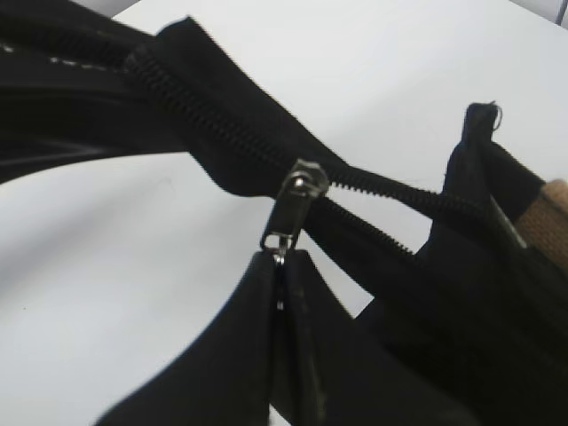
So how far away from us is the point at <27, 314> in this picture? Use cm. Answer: ~36.7 cm
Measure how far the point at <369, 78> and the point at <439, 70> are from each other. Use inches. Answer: ~2.4 in
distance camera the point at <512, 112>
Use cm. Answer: ~34.3 cm
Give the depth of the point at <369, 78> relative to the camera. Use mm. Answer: ~402 mm
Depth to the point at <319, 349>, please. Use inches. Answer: ~2.9 in
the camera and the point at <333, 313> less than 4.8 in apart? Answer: Yep
